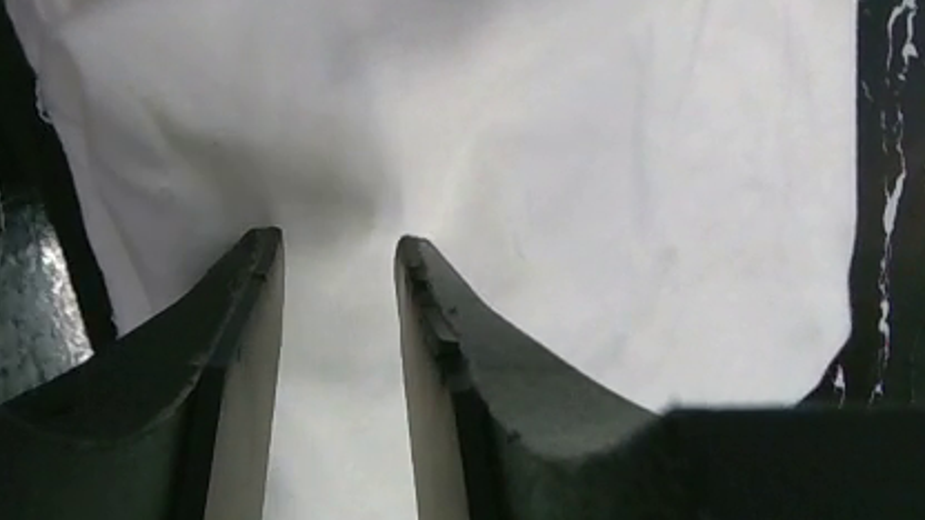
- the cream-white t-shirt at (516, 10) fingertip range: 5.3 centimetres
